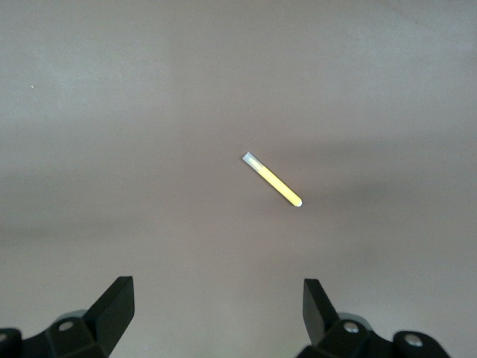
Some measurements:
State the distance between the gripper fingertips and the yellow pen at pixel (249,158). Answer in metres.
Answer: 0.337 m
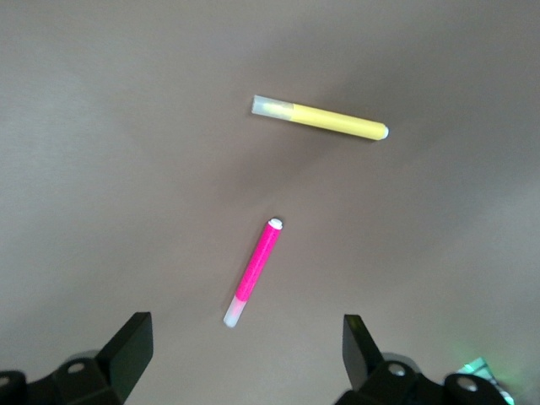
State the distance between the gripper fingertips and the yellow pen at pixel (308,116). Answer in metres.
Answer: 0.198 m
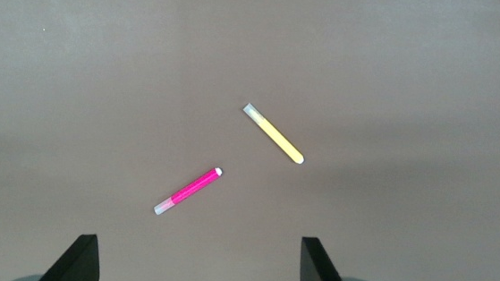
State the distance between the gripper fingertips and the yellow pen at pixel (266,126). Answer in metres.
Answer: 0.415 m
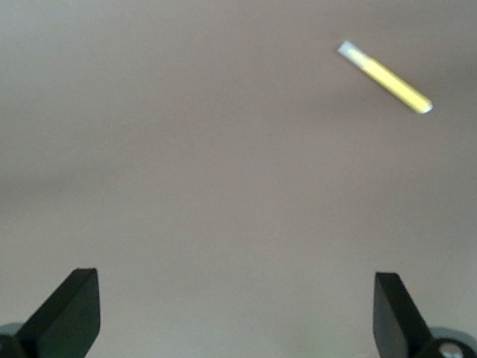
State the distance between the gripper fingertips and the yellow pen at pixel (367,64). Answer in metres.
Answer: 0.410 m
